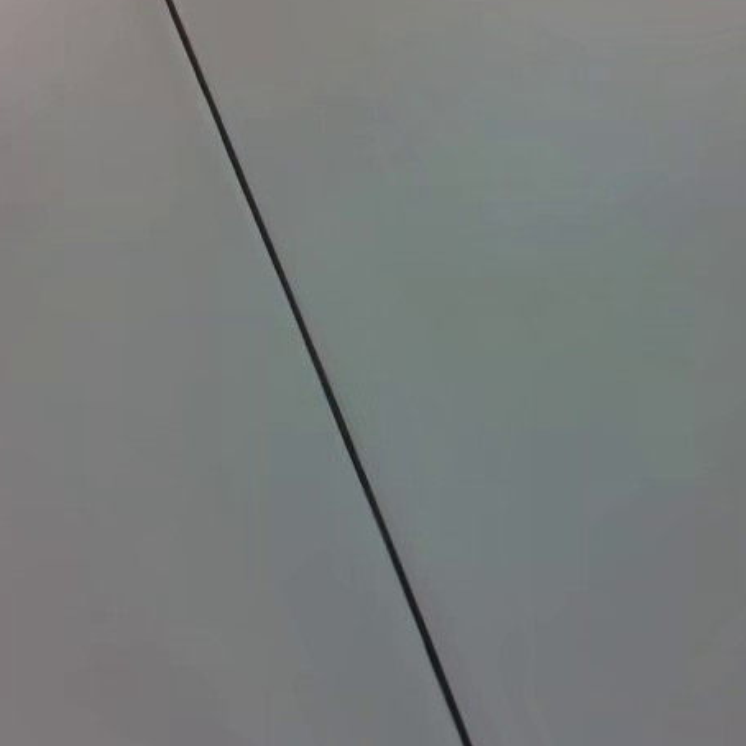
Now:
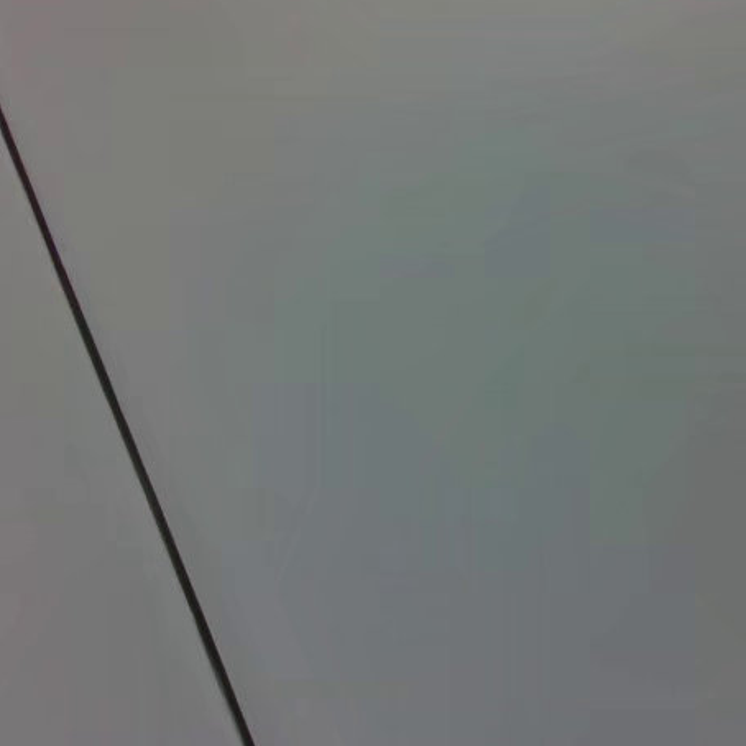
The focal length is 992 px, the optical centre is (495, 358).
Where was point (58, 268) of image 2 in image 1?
[311, 352]
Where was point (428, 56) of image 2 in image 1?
[609, 164]
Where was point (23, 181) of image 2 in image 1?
[282, 281]
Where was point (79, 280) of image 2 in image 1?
[328, 361]
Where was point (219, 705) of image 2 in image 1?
[451, 717]
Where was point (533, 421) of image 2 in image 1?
[709, 481]
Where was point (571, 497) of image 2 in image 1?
[745, 548]
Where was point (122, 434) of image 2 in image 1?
[366, 489]
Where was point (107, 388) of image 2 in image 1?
[353, 450]
